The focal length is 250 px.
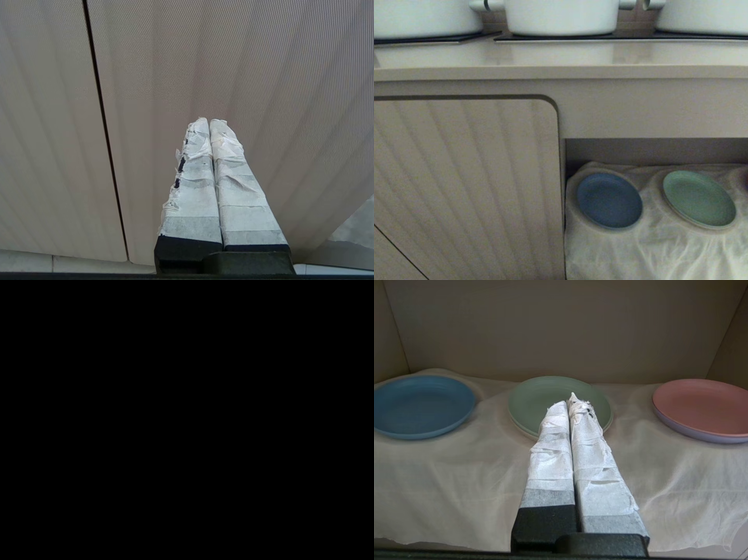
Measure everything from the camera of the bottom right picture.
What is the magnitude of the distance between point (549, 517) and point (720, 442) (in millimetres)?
413

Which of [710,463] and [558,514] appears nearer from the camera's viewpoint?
[558,514]

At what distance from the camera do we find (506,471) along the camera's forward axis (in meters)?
0.379

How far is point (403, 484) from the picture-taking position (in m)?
0.381

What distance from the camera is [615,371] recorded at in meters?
0.645

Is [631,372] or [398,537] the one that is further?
[631,372]

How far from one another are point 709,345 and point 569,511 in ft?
2.202

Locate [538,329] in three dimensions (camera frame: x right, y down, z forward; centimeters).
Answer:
(-5.3, -21.3, 58.3)

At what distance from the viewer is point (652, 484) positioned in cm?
37.8

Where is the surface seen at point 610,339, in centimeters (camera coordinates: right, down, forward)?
(11.6, -19.2, 59.6)

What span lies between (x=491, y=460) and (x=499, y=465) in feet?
0.052

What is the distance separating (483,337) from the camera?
1.954 ft

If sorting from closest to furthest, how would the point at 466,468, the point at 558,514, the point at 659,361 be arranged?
the point at 558,514 → the point at 466,468 → the point at 659,361

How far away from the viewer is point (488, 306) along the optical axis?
1.815ft

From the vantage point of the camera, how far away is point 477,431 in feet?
1.404

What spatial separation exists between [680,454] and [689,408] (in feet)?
0.419

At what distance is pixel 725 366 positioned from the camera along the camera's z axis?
60.2 centimetres

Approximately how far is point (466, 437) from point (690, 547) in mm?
443

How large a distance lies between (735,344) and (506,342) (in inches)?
20.54

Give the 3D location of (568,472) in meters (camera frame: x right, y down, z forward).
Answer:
(0.003, 0.018, 0.088)

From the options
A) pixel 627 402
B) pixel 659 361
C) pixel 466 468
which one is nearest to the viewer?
pixel 466 468

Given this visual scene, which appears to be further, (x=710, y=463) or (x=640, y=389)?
(x=640, y=389)

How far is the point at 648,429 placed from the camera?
0.437m
